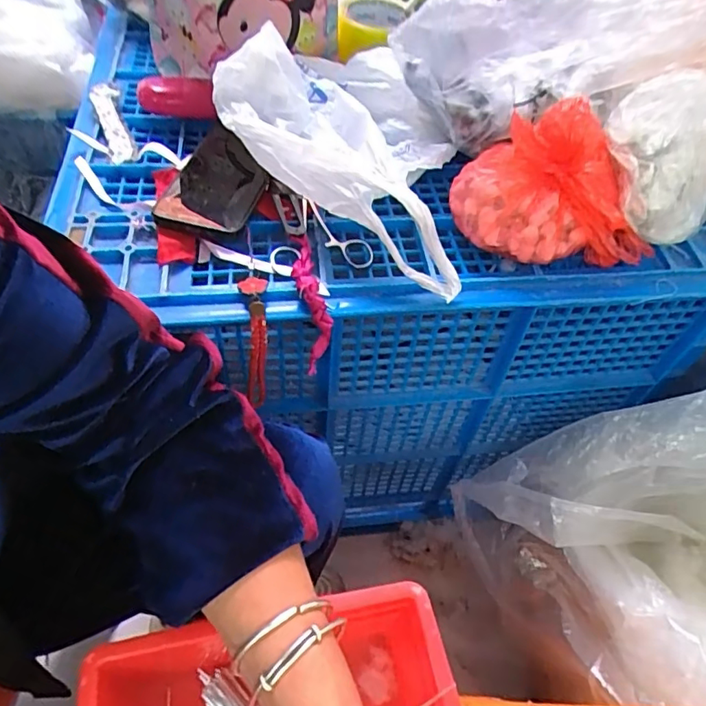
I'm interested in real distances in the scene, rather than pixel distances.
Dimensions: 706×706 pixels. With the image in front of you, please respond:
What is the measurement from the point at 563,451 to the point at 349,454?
24.4 cm

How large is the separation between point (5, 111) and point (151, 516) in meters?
0.81

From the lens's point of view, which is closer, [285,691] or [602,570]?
[285,691]

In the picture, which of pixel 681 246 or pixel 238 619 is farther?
pixel 681 246

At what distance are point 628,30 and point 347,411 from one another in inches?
16.51

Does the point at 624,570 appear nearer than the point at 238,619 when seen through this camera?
No

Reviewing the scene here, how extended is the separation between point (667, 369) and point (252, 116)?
49.5cm

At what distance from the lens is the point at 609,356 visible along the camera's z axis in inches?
22.14

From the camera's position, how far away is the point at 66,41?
0.76m

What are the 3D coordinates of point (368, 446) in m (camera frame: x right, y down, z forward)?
(0.019, 0.112, 0.650)

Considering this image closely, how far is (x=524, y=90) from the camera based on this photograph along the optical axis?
477 mm

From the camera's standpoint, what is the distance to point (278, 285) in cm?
44.7

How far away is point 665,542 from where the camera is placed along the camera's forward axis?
59.5 cm

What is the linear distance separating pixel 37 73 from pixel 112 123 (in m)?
0.37

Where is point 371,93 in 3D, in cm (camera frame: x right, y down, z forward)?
(2.0, -26.9, 56.2)

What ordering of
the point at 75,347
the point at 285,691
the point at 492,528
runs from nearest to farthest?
the point at 285,691
the point at 75,347
the point at 492,528

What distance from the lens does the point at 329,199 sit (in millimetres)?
444

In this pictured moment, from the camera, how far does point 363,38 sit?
593 mm

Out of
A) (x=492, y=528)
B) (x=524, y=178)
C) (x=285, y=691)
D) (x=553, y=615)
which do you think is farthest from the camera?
(x=492, y=528)

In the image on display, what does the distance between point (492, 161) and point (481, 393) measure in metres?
0.24

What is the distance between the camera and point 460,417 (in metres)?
0.61

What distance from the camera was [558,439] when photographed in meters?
0.55

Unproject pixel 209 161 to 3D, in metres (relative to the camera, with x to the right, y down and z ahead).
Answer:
(-0.176, -0.235, 0.664)
